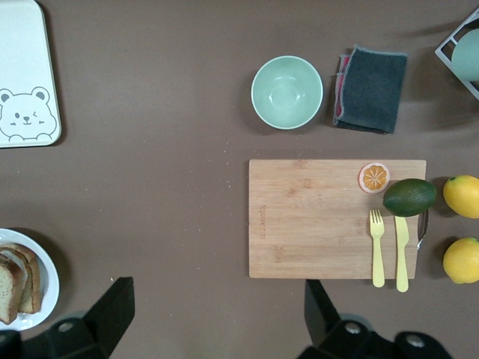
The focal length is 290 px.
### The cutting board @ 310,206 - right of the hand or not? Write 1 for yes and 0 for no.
1

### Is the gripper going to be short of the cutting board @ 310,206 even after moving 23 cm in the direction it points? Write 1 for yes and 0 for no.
1

